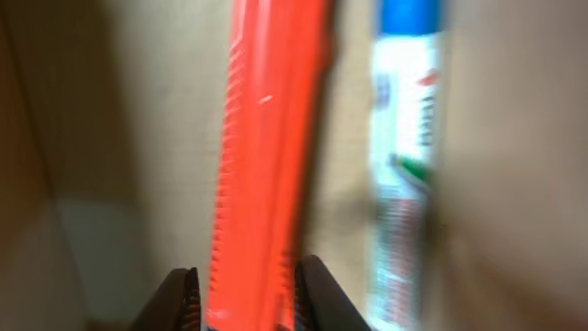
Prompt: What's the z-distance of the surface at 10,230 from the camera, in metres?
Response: I'd estimate 0.144 metres.

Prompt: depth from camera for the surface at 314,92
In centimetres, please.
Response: I'd say 13.4 centimetres.

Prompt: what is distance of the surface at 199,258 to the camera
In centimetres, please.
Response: Close to 16.8 centimetres.

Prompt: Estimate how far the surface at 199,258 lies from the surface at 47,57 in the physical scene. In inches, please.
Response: Approximately 3.5 inches.

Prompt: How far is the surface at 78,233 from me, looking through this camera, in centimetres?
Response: Estimated at 16.9 centimetres.

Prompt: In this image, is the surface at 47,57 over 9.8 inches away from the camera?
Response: No.

